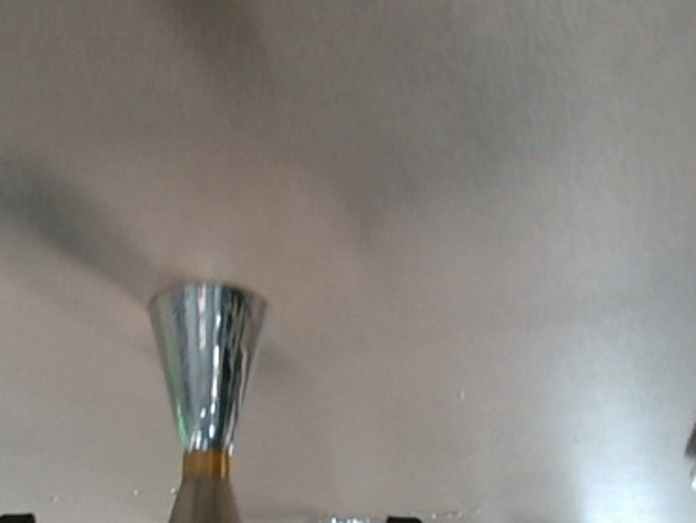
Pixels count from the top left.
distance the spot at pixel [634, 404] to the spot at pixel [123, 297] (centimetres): 25.5
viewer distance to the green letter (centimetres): Green letter not found
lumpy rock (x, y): Not in view
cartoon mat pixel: Not found
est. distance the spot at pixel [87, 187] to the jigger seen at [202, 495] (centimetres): 9.5
